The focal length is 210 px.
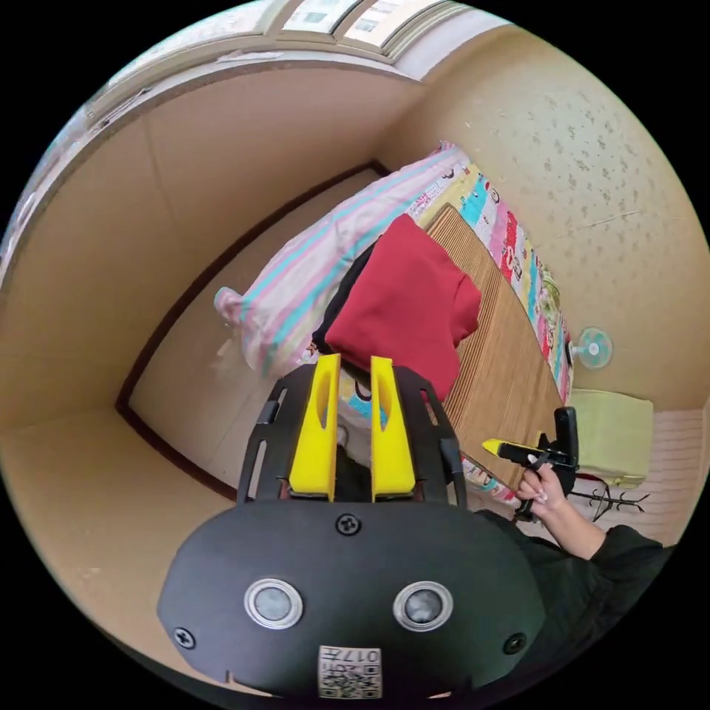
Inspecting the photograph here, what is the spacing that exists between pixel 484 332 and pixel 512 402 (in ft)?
1.181

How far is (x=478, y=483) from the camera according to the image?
66.6 centimetres

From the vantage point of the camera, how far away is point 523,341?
82.9 cm

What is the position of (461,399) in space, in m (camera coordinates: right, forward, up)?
(0.323, 0.596, -0.114)

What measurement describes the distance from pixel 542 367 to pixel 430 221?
1.050 m

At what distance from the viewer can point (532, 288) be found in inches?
38.77

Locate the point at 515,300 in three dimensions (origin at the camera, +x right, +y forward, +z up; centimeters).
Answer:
(78.1, 83.0, 30.3)

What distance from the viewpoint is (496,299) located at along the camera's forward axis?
0.742 metres

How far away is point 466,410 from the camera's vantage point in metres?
0.604

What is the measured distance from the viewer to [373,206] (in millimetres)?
543

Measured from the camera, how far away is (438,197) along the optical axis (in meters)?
0.644

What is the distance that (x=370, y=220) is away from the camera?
0.527 meters

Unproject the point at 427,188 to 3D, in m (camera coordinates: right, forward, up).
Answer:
(0.275, 0.623, 0.678)

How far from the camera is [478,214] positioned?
0.782 meters
